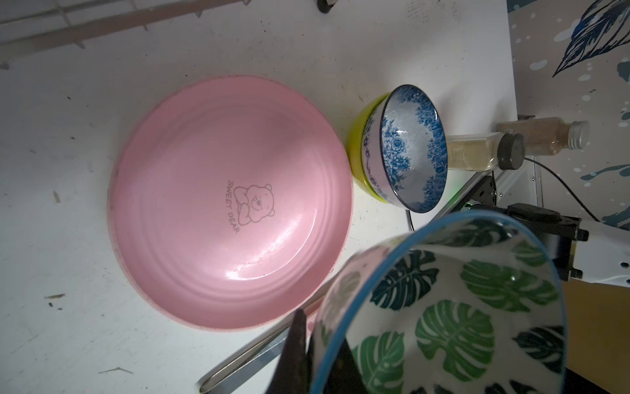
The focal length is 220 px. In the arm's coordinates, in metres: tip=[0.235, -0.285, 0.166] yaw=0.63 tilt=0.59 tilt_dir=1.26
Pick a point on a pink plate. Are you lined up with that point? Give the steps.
Pink plate: at (230, 189)
Spot straight below the gripper: (244, 233)
Offset right in the picture ≈ -0.011 m
Offset up in the picture ≈ 0.040 m
Picture right, in the arm's axes = (cos(yaw), sin(yaw)) = (cos(0.63), sin(0.63)) = (0.808, 0.589)
Picture up, in the arm's axes = (-sin(yaw), cos(yaw)) = (-0.589, 0.808)
Move = offset right × picture right + offset up × picture up = -0.011 × (0.808, 0.589) + 0.040 × (-0.589, 0.808) = (-0.032, 0.026) m
Target = tip + move = (0.235, -0.285) + (-0.032, 0.026) = (0.203, -0.259) m
Length of the move = √((-0.032)² + 0.026²) = 0.041 m
Lined up (within 0.02 m)? 0.041 ≥ 0.02, so no
